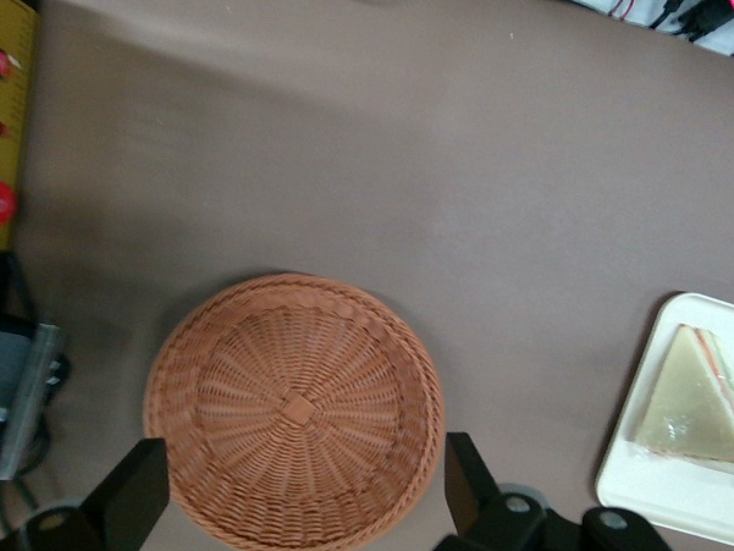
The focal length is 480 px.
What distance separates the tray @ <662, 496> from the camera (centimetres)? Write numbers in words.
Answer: Fifty-four centimetres
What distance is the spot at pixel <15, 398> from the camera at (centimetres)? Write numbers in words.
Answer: Forty-four centimetres
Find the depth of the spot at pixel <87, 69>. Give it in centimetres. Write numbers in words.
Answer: Forty-eight centimetres
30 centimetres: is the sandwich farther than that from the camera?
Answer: Yes
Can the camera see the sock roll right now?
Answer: No
